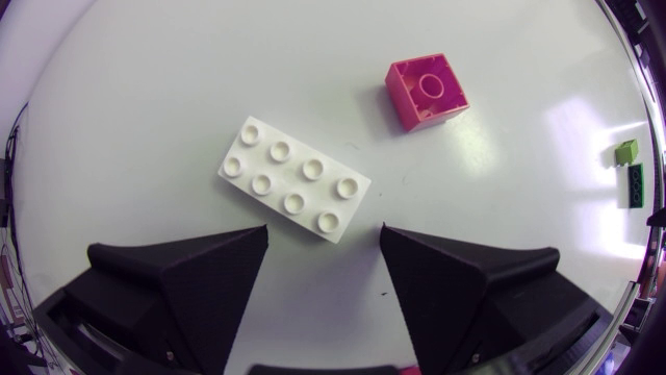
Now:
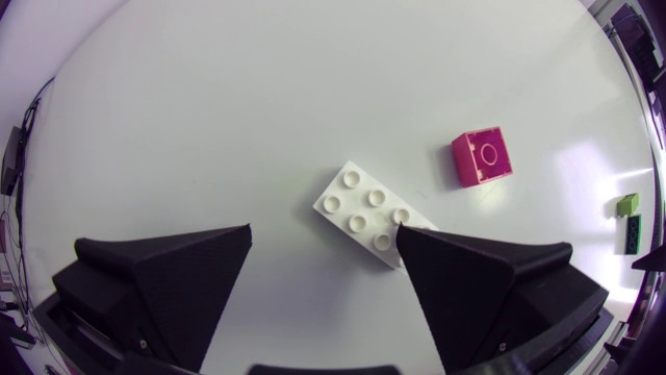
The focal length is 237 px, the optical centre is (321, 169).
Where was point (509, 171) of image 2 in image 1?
[464, 104]
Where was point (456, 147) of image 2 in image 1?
[389, 82]
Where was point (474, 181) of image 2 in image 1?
[414, 120]
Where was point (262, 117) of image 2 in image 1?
[181, 92]
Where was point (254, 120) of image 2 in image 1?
[174, 97]
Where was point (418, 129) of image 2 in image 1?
[342, 72]
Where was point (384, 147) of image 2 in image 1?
[301, 98]
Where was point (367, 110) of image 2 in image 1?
[281, 63]
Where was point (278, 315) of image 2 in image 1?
hidden
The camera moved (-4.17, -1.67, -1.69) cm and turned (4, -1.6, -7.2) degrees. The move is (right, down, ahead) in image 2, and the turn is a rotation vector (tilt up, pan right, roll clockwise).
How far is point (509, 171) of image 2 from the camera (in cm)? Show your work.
Same point in image 1: (464, 104)
Lens distortion: too large to triangulate
Depth ≈ 11.3 cm
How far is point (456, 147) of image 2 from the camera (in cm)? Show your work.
Same point in image 1: (389, 82)
Lens distortion: too large to triangulate
Depth ≈ 13.2 cm
